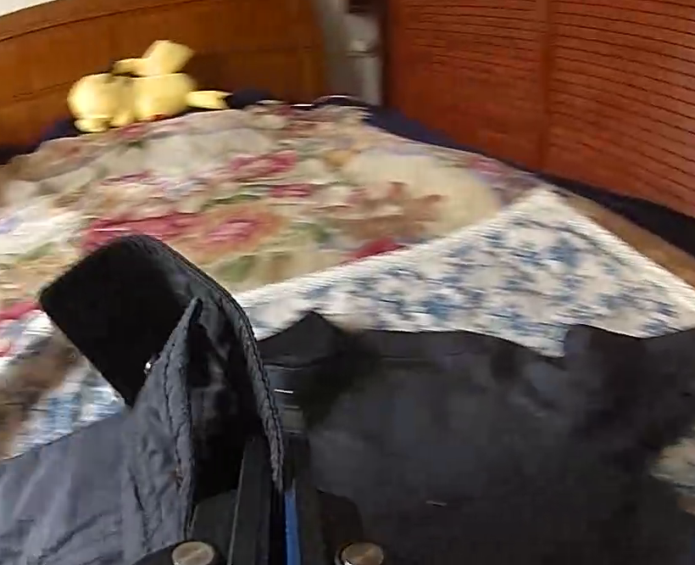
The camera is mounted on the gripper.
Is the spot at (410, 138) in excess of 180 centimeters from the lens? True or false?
false
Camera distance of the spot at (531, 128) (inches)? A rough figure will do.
From the viewpoint of this photo, the spot at (531, 128) is 44 inches away.
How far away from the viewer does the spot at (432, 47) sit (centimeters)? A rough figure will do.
The z-distance from the camera to the spot at (432, 47) is 139 centimeters.
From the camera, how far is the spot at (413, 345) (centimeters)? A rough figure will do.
Seen from the camera, the spot at (413, 345) lies at a depth of 52 centimeters.
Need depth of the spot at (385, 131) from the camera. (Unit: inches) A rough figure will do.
The distance between the lens and the spot at (385, 131) is 51 inches.
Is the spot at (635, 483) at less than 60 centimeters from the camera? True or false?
true
